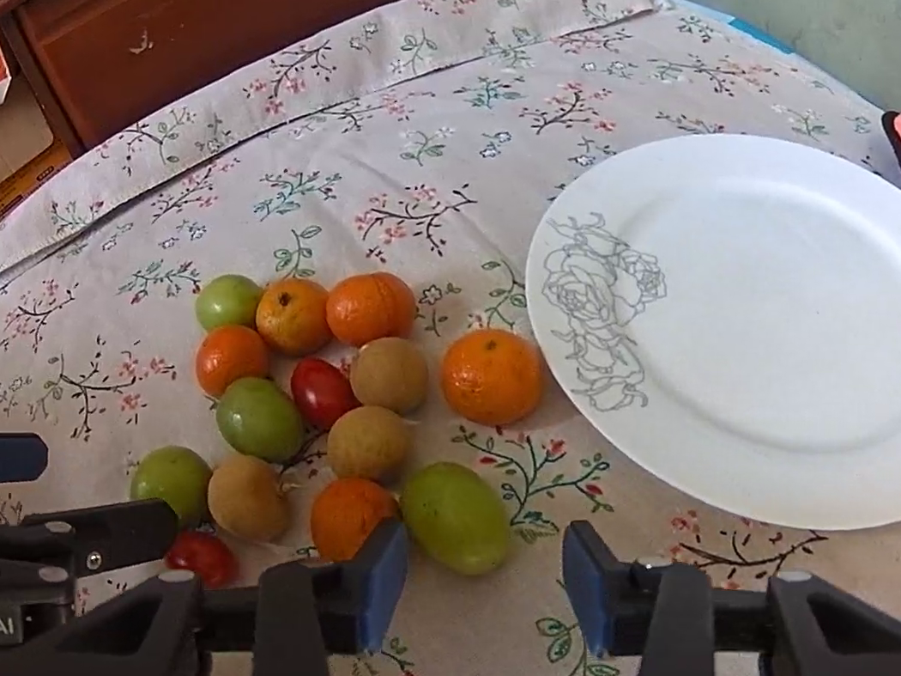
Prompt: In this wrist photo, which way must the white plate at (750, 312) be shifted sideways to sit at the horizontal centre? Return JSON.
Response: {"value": "left"}

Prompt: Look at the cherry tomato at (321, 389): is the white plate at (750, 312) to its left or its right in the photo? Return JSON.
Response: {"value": "right"}

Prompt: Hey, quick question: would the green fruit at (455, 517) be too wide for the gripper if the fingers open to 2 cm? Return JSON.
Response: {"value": true}

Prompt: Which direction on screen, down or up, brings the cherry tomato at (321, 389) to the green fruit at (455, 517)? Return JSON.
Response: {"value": "down"}

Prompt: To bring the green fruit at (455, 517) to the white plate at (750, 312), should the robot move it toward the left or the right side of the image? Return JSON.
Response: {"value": "right"}

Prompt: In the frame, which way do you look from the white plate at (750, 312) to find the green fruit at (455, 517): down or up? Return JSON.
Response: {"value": "down"}

